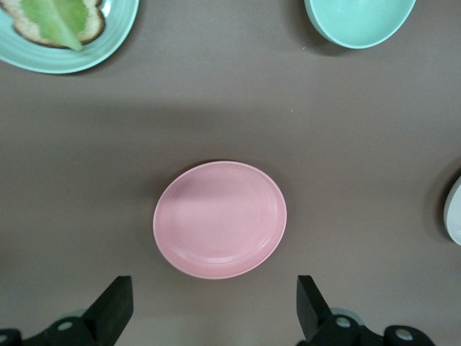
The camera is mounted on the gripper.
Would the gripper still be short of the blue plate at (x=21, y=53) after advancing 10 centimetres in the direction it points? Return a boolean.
True
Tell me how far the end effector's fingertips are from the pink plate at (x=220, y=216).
26.9 centimetres.
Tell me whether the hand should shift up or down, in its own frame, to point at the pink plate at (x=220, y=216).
Down.
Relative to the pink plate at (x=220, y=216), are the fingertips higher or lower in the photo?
Lower.
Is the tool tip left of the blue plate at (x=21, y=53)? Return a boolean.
False
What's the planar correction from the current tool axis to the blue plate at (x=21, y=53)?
22.3 centimetres to the left, 18.4 centimetres up.
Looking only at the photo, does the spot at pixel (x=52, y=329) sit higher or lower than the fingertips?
Lower.
